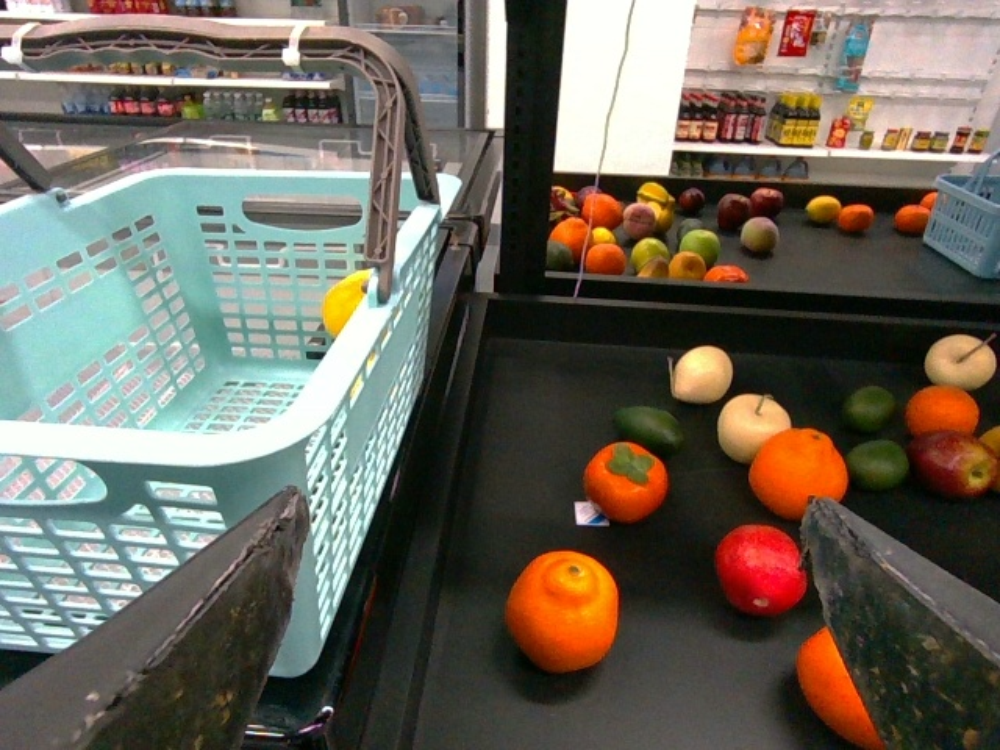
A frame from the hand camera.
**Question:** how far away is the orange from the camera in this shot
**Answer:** 0.473 m

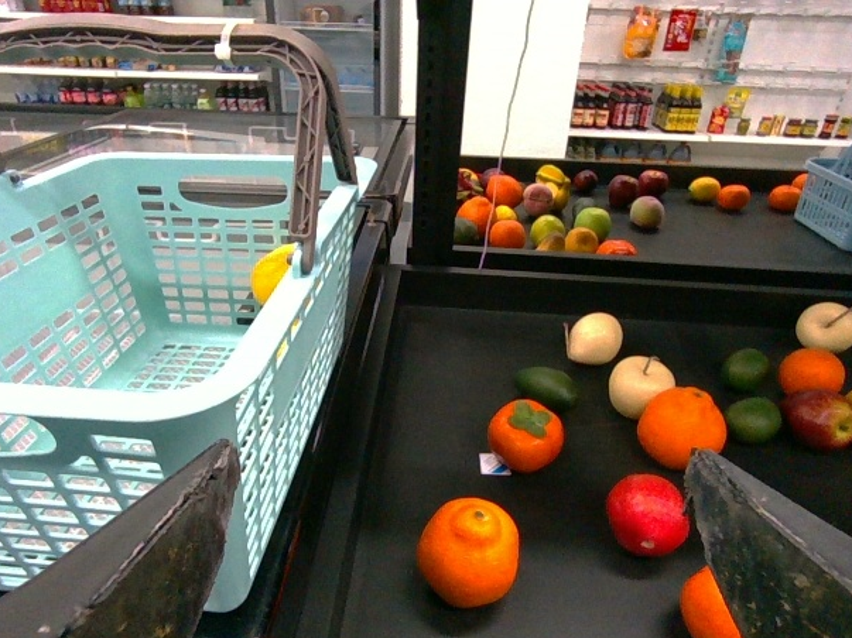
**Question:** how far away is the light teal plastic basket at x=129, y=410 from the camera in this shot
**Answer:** 0.198 m

